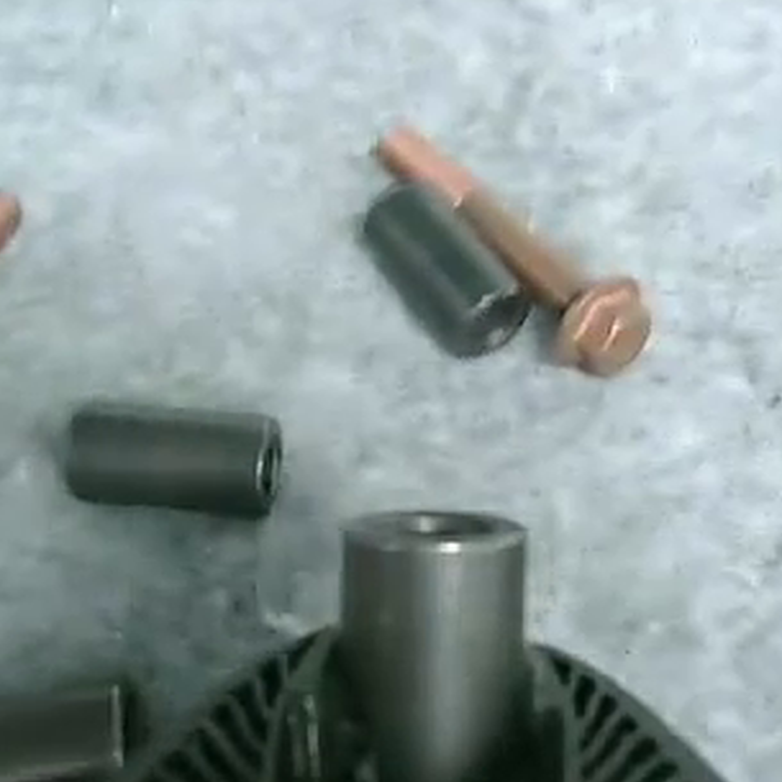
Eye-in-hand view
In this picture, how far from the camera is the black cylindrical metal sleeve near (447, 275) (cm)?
21.3
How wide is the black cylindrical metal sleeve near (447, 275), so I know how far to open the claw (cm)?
1.8
